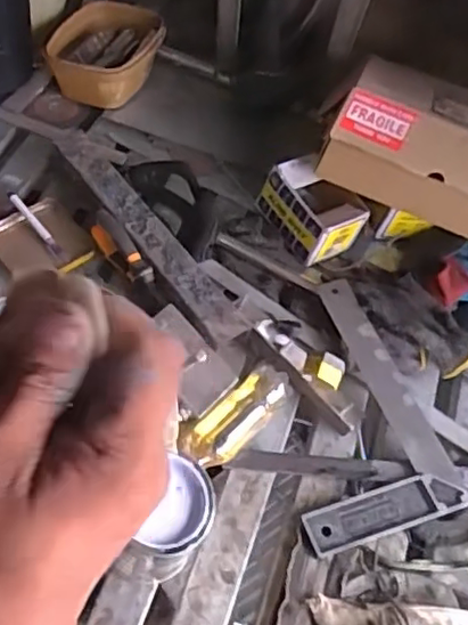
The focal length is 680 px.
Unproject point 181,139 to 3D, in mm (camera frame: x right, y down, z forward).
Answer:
(-85, -272, 1059)

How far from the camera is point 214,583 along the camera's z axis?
28.46 inches

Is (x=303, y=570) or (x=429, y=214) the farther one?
(x=429, y=214)

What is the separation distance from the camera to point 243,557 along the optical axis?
74.0 centimetres

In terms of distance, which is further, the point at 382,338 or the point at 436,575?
the point at 382,338

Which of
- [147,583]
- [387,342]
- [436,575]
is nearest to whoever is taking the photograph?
[147,583]

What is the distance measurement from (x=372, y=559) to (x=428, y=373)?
0.249 m

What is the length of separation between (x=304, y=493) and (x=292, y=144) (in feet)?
1.759

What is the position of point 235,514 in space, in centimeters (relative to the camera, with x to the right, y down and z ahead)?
(-0.3, 21.6, 75.5)

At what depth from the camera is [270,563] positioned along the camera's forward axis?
73.4cm

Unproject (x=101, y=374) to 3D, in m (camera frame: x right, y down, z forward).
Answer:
(-0.049, 0.022, 0.244)

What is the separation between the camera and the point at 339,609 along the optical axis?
2.347ft

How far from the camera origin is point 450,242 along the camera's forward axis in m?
0.998

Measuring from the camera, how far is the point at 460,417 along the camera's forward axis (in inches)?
34.93

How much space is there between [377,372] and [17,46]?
2.237 feet

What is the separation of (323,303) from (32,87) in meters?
0.570

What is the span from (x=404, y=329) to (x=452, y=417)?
0.118 meters

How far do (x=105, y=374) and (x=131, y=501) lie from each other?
44 millimetres

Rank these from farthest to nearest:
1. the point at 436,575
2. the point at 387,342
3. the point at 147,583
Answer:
the point at 387,342, the point at 436,575, the point at 147,583

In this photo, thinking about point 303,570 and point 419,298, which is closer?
point 303,570

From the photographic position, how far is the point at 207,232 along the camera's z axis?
901 millimetres

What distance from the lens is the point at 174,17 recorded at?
131.4cm

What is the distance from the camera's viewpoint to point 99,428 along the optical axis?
0.232 meters
